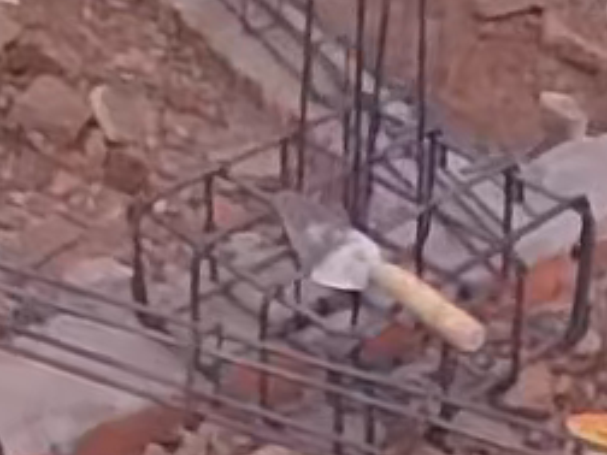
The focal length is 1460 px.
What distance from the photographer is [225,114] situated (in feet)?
7.085

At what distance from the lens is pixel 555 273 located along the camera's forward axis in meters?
1.831

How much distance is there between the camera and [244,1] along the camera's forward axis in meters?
2.231

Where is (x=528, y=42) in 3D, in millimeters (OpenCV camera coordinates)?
(326, -270, 2154)

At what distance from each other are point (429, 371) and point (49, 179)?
23.14 inches

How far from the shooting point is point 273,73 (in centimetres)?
215.6

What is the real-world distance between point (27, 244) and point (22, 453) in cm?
33.9

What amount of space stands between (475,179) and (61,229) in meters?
0.541

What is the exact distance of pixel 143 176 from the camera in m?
1.940

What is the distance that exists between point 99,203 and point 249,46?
0.428 meters

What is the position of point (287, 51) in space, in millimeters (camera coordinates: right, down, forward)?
(-24, -261, 2169)

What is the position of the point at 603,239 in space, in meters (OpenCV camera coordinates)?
(0.377, 0.014, 1.891)

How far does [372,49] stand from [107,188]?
0.514 meters

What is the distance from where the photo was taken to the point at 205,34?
2.279 m

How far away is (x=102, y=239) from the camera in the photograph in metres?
1.901

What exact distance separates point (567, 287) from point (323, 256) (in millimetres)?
438

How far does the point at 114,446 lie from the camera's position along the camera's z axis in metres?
1.647

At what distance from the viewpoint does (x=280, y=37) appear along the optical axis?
2189 mm
